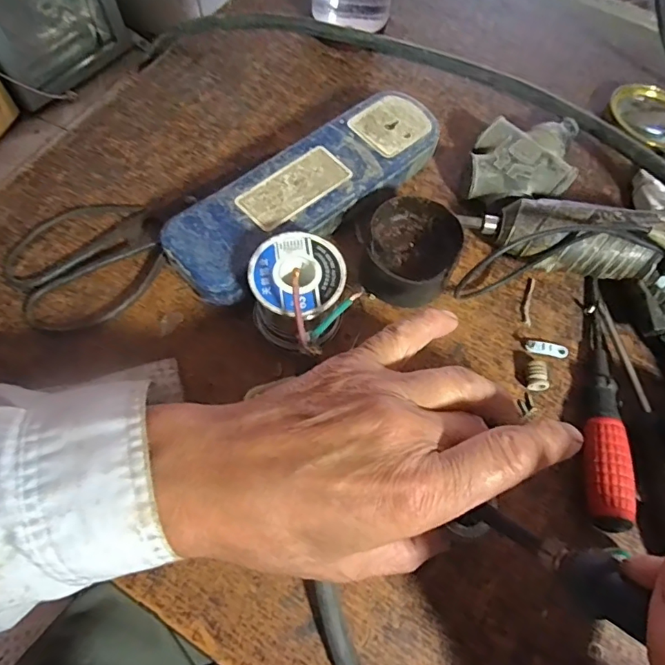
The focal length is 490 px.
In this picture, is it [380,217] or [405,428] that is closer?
[405,428]

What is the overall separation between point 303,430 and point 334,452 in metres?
0.016

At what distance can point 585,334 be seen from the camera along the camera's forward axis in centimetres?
31.2

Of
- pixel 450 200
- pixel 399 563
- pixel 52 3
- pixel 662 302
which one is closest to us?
pixel 399 563

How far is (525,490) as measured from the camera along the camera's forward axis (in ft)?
0.880

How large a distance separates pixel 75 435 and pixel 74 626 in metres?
0.396

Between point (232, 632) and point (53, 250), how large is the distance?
250mm

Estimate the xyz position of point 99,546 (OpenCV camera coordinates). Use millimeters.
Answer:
(-86, 79, 181)

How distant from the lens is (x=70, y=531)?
0.591ft

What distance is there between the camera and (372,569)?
0.214 meters

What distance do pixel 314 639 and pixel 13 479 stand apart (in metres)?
0.154

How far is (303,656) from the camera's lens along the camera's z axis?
0.233 metres

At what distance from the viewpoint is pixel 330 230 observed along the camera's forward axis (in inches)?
12.45

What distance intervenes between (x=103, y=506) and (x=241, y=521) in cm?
5.2

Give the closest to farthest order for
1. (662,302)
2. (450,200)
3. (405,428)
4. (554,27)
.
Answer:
(405,428)
(662,302)
(450,200)
(554,27)

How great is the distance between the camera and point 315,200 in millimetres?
306

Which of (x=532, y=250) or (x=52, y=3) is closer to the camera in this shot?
(x=532, y=250)

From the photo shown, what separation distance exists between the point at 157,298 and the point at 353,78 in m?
0.245

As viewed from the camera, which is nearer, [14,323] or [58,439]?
[58,439]

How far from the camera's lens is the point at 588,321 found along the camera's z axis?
314 mm

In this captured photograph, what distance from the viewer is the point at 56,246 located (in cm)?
31.6

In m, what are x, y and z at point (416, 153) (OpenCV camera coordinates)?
(0.057, -0.121, 0.330)

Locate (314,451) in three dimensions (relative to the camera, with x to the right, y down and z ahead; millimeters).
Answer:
(-7, 45, 186)
